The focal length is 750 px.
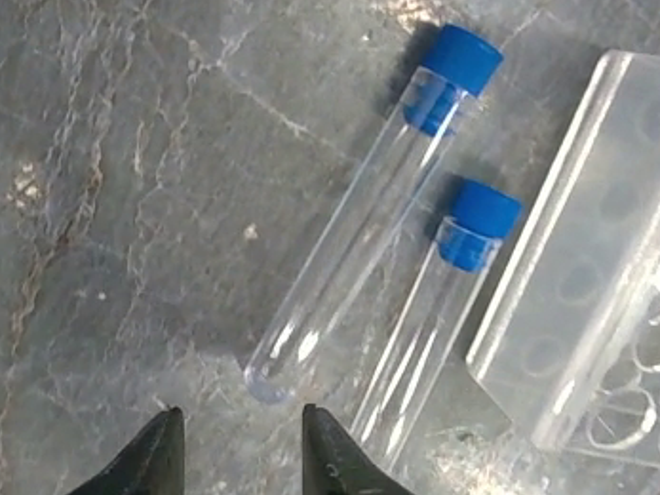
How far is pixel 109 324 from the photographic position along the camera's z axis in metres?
0.155

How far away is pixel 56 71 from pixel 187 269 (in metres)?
0.046

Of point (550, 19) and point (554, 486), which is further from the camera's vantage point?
point (554, 486)

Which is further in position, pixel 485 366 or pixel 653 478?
pixel 653 478

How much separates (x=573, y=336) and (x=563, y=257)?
17 millimetres

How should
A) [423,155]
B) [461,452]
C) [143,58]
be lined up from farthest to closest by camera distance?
[461,452] → [423,155] → [143,58]

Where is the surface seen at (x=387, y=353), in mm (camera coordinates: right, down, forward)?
(13, 25, 174)

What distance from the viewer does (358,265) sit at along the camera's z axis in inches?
6.49

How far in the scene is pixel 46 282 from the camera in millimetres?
148

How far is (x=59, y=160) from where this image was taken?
142 millimetres

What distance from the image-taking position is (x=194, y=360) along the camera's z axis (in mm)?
162

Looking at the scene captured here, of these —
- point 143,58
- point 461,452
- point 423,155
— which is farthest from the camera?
point 461,452

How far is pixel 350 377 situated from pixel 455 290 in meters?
0.031

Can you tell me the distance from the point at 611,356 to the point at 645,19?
69 millimetres

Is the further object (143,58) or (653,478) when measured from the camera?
(653,478)

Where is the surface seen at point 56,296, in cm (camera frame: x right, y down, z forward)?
(-5.7, 1.0, 15.0)

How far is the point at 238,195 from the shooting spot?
15.3 centimetres

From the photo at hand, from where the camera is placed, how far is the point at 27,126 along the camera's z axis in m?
0.138

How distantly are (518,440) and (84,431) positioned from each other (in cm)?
10.8

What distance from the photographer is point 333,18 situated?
0.482ft

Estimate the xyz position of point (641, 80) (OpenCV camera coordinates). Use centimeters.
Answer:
(5.9, -3.1, 15.2)

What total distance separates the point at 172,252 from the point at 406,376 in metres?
0.063

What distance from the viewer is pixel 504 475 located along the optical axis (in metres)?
0.195
